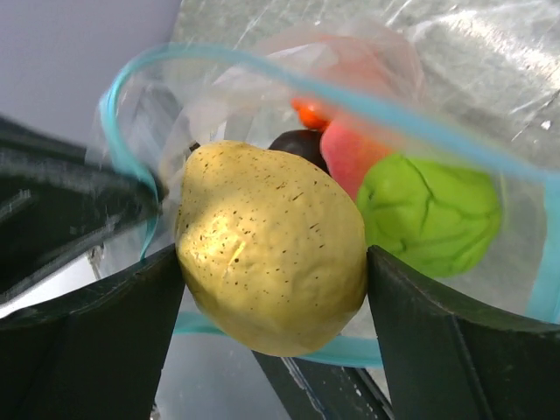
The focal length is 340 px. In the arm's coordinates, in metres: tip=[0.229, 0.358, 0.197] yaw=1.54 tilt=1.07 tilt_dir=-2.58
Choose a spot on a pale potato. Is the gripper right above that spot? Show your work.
Pale potato: pixel (254, 237)
Where the gripper would land: (444, 222)
Error right in the picture ≈ 0.026 m, ignoring height (the point only appears left of the landing spot because of the viewpoint)
Error up in the picture ≈ 0.011 m, ignoring height (the point only appears below the landing spot because of the viewpoint)
Picture right, in the arm's axes = (cos(yaw), sin(yaw)) = (cos(1.54), sin(1.54)) = (0.031, 1.000)
Picture up, in the arm's axes = (-sin(yaw), cos(yaw)) = (-1.000, 0.031)
Move = error right × picture right + error up × picture up = 0.026 × (0.031, 1.000) + 0.011 × (-1.000, 0.031) = (-0.010, 0.026) m
Goal = tip + move = (0.229, 0.358) + (-0.010, 0.026) = (0.219, 0.384) m
Length of the move = √((-0.010)² + 0.026²) = 0.028 m
Lined up (within 0.02 m)? 0.028 ≥ 0.02, so no
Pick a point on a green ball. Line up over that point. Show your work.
Green ball: pixel (429, 214)
Where the gripper would land: (444, 222)
Error right in the picture ≈ 0.035 m, ignoring height (the point only appears left of the landing spot because of the viewpoint)
Error up in the picture ≈ 0.013 m
Picture right, in the arm's axes = (cos(yaw), sin(yaw)) = (cos(1.54), sin(1.54)) = (0.031, 1.000)
Picture up, in the arm's axes = (-sin(yaw), cos(yaw)) = (-1.000, 0.031)
Move = error right × picture right + error up × picture up = 0.035 × (0.031, 1.000) + 0.013 × (-1.000, 0.031) = (-0.012, 0.035) m
Goal = tip + move = (0.229, 0.358) + (-0.012, 0.035) = (0.217, 0.393) m
Length of the move = √((-0.012)² + 0.035²) = 0.037 m
Lined up before the move (within 0.02 m)? 0.037 ≥ 0.02, so no
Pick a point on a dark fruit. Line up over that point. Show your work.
Dark fruit: pixel (302, 144)
Where the gripper would land: (444, 222)
Error right in the picture ≈ -0.086 m
Error up in the picture ≈ 0.062 m
Picture right, in the arm's axes = (cos(yaw), sin(yaw)) = (cos(1.54), sin(1.54)) = (0.031, 1.000)
Picture up, in the arm's axes = (-sin(yaw), cos(yaw)) = (-1.000, 0.031)
Move = error right × picture right + error up × picture up = -0.086 × (0.031, 1.000) + 0.062 × (-1.000, 0.031) = (-0.065, -0.084) m
Goal = tip + move = (0.229, 0.358) + (-0.065, -0.084) = (0.164, 0.274) m
Length of the move = √((-0.065)² + (-0.084)²) = 0.106 m
Lined up before the move (within 0.02 m)? 0.106 ≥ 0.02, so no
